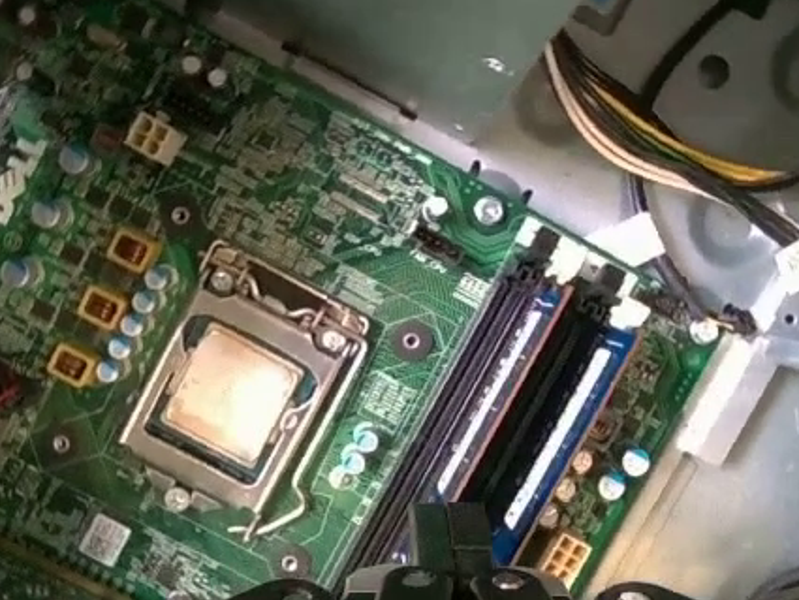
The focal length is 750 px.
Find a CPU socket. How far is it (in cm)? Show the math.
Pixel: (247, 386)
Edge pixels: (193, 490), (298, 281)
Apparent size = √((298 − 193)² + (490 − 281)²) = 234 px
True size ≈ 6.7 cm
Distance = focal length × true size ÷ apparent size = 750 × 6.7 ÷ 234 = 21.5 cm
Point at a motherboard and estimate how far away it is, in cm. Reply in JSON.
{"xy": [192, 322], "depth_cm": 20.8}
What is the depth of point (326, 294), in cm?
21.3
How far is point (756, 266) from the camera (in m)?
0.23
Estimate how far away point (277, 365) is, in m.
0.21
